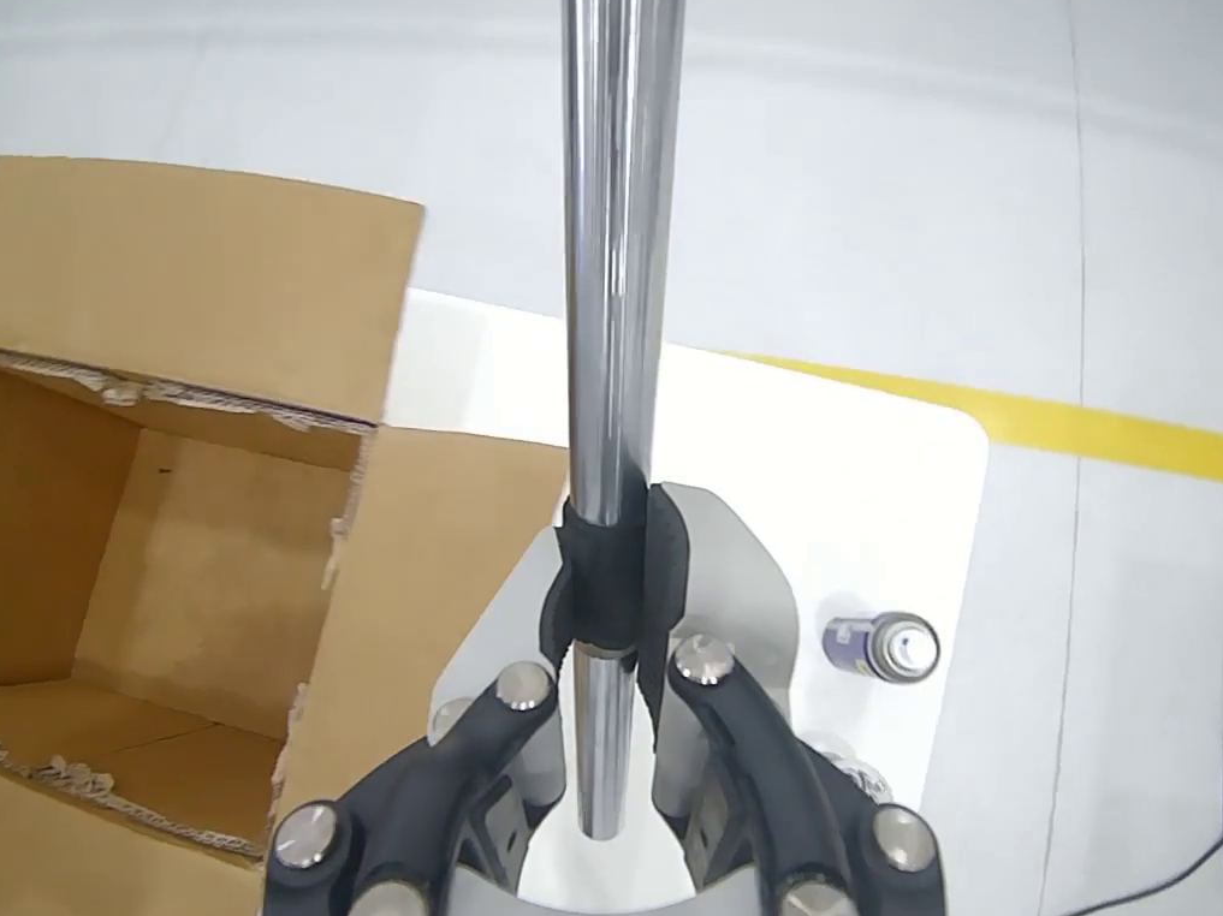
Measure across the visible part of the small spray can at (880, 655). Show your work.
Actual size ~ 4.1 cm
Opposite edges: (880, 613), (880, 679)
Apparent size = 679 - 613 = 66 px
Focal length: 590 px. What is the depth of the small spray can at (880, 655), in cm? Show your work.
Depth = focal length * actual size / apparent size = 590 * 4.1 / 66 = 36.7 cm
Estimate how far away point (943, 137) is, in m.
1.154
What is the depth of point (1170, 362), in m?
1.051
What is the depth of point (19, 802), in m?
0.279
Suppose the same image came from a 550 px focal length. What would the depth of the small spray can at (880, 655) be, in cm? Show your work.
Depth = focal length * actual size / apparent size = 550 * 4.1 / 66 = 34.2 cm
